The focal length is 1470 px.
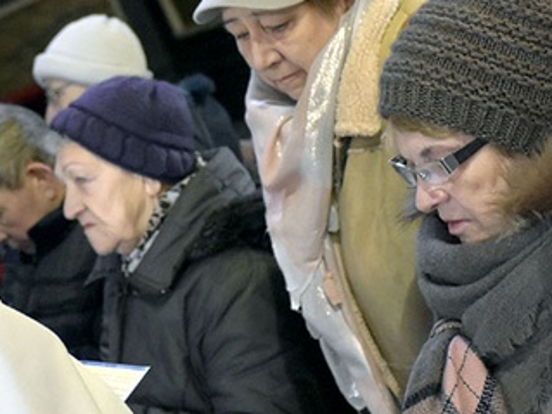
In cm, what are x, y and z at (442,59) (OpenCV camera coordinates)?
(26, -23, 237)

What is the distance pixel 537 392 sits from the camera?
2.30m

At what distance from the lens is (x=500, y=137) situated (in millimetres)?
2367

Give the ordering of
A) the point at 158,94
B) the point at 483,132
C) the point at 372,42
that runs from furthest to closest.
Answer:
1. the point at 158,94
2. the point at 372,42
3. the point at 483,132

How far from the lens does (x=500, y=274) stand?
236 centimetres

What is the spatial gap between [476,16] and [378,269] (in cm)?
79

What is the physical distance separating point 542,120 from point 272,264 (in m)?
1.10

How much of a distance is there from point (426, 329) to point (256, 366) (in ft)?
1.37

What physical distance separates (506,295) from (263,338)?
99cm

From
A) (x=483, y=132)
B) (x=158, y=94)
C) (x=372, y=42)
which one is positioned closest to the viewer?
(x=483, y=132)

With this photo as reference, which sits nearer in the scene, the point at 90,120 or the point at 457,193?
the point at 457,193

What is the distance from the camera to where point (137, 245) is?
345cm

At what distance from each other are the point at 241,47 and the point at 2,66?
392cm

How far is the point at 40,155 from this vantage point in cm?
416

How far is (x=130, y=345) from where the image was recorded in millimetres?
3405

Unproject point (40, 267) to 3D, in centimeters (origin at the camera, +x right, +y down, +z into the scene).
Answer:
(-64, 16, 394)

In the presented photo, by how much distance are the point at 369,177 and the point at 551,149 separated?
2.47ft

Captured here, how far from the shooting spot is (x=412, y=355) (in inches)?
118

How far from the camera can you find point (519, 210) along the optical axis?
2.33 m

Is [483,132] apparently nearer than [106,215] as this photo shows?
Yes

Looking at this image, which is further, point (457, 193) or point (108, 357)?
point (108, 357)

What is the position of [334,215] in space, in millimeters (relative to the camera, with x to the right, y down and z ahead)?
(121, 18, 3080)

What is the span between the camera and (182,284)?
10.9ft
